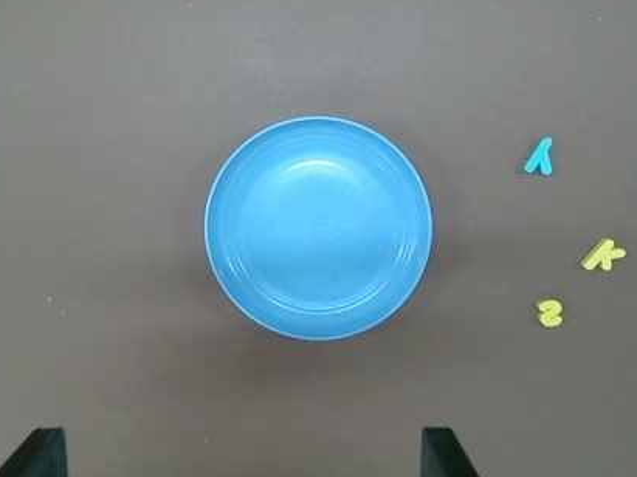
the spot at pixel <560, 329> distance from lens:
567 millimeters
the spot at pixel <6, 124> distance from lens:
530 millimeters
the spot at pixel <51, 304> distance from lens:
560 millimeters
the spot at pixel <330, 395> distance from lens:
577 millimeters
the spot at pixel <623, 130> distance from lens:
537 millimeters
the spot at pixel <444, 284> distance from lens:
559 millimeters
